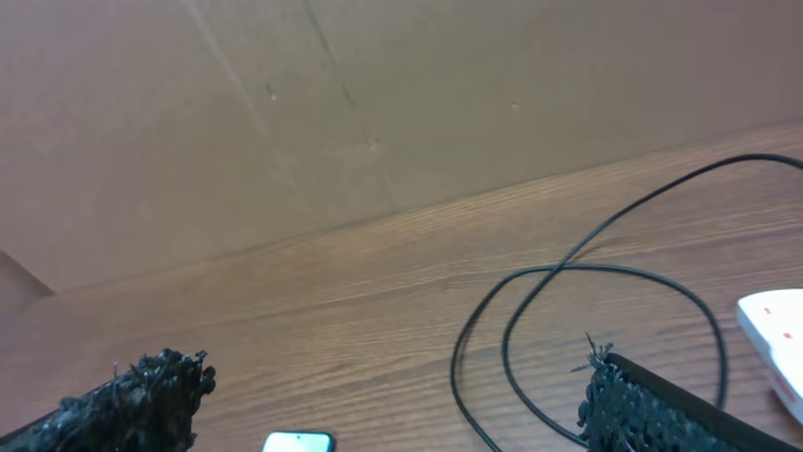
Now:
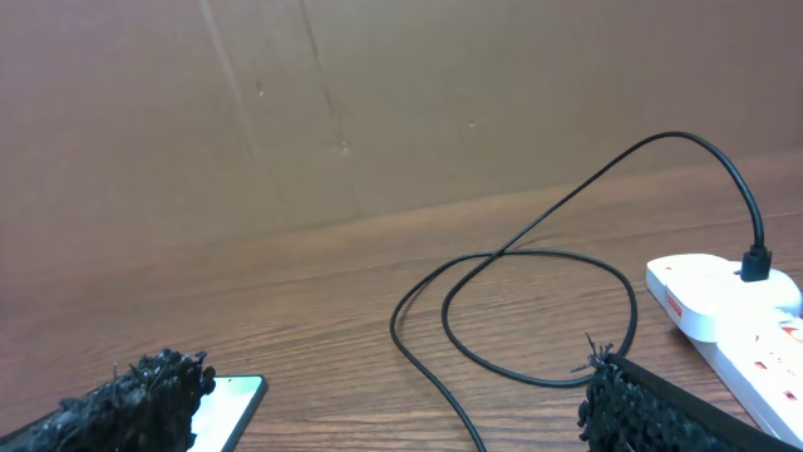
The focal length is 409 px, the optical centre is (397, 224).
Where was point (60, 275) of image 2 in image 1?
[118, 288]
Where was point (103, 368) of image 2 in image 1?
hidden
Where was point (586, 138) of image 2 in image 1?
[650, 108]
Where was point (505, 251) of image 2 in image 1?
[564, 265]
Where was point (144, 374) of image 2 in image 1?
on the gripper
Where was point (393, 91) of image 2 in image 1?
[419, 79]
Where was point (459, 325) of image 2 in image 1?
[523, 370]
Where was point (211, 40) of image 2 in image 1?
[208, 47]
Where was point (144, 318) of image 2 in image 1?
[204, 347]
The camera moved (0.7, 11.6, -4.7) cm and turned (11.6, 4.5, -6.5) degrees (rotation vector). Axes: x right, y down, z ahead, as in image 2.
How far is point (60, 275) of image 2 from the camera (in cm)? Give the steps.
In image 1: (118, 288)
Lens distortion: small
Corrected for the turn = (118, 288) rotated by (-11.6, -4.5, 6.5) degrees = (42, 345)
Parallax in y = 345 - 275 = 70 px
Pixels from centre = 345 - 224 = 121 px
Depth = (focal length · move down - pixels from centre · move ahead) / parallax = (409 · 11.6 - 121 · (-4.7)) / 70 = (4744.4 - (-568.7)) / 70 = 5313.1 / 70 = 75.9 cm
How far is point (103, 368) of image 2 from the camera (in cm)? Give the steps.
In image 1: hidden, so can't triangulate
Estimated depth ≈ 45.2 cm
